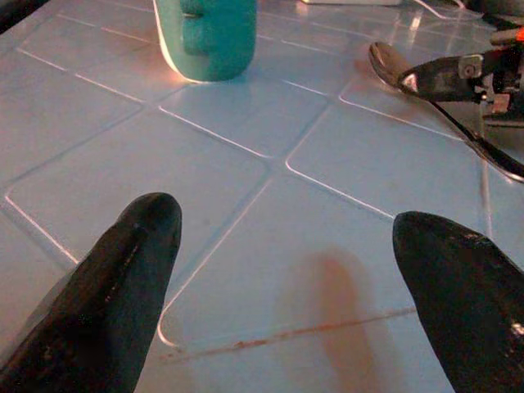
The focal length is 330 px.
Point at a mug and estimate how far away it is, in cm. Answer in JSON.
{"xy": [207, 37], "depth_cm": 22.5}
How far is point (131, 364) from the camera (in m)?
0.069
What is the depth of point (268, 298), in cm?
12.0
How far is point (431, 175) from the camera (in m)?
0.183
